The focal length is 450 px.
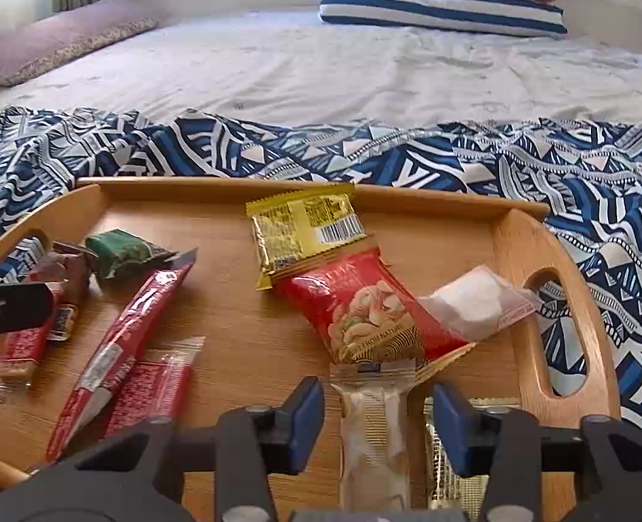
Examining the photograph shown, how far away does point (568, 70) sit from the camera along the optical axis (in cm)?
72.0

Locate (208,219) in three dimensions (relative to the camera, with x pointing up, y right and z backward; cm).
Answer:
(3.0, -8.1, -31.9)

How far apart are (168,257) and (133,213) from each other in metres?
0.082

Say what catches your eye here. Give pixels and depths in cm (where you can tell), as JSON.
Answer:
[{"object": "wooden tray", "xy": [295, 186], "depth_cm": 32.1}, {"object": "pale wrapped bar", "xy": [374, 438], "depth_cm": 15.6}, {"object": "gold packet", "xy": [447, 475]}]

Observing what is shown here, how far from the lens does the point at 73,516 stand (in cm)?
5.1

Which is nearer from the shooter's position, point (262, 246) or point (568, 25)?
point (262, 246)

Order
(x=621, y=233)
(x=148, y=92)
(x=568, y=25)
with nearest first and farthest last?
(x=621, y=233) < (x=148, y=92) < (x=568, y=25)

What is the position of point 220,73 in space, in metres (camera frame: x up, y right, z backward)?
(0.311, -0.173, -0.702)

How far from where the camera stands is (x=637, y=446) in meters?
0.064

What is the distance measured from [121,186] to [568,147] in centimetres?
43.2

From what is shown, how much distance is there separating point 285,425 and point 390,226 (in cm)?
22.4

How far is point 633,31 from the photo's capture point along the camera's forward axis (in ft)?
3.705

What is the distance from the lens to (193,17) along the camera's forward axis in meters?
1.441

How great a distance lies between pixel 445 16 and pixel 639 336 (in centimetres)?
100.8

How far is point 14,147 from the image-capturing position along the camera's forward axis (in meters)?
0.526

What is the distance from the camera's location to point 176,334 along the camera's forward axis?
0.232 metres

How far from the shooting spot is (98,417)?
0.183 metres

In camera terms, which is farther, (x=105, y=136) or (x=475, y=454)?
(x=105, y=136)
